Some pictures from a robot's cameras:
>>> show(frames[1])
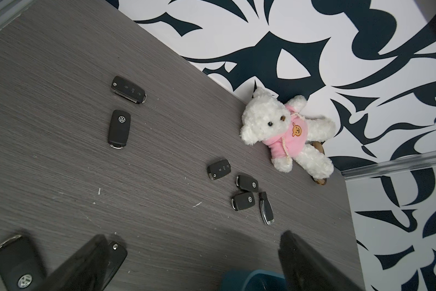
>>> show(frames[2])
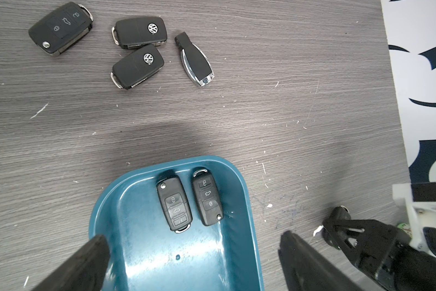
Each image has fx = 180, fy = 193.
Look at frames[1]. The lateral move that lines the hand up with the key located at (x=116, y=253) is 0.110 m to the left.
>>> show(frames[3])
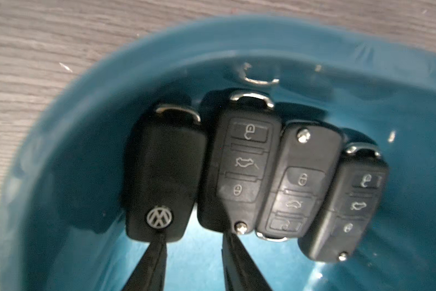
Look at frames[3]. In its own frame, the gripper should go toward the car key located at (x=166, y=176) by 0.012 m to the left and 0.034 m up.
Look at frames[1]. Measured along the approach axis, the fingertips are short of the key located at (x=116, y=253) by 0.111 m.
